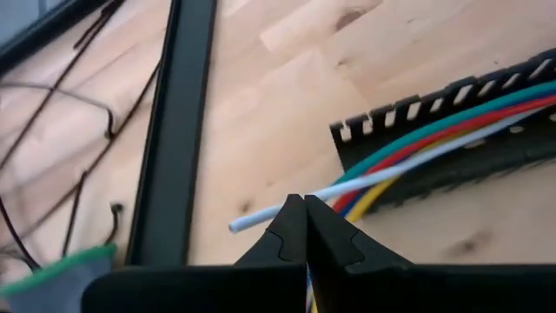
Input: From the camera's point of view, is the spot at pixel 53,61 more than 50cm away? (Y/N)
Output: N.
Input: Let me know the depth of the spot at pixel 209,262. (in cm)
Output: 20.5cm.
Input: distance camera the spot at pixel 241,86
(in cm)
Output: 24.5cm.
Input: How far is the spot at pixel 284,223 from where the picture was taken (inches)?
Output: 3.1in.
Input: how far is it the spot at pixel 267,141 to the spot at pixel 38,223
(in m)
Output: 0.238m.
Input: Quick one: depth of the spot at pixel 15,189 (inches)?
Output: 11.4in.
